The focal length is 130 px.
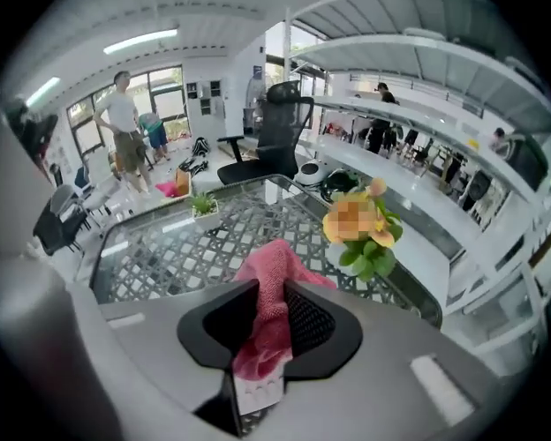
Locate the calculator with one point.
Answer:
(256, 394)

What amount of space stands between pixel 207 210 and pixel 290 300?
0.769ft

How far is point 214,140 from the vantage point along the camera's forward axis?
10.207ft

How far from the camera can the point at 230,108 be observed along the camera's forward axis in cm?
280.0

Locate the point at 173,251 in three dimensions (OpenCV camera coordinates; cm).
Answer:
(-21.3, 6.7, 23.5)

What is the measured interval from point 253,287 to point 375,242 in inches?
5.03

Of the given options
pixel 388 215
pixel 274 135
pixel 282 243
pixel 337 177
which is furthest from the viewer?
pixel 337 177

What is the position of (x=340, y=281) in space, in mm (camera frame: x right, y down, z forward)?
(115, 110, 212)

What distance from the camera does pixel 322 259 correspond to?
0.25 m

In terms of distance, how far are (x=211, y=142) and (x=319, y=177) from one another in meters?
3.36

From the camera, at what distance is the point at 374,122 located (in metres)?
1.62

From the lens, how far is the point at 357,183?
1.07 metres

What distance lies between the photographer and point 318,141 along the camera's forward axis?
107.7cm

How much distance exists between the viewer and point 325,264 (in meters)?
0.24

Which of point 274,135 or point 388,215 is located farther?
point 274,135

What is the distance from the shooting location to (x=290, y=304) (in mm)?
88

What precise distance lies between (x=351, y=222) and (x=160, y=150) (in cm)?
423.2

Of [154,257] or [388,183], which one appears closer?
[154,257]
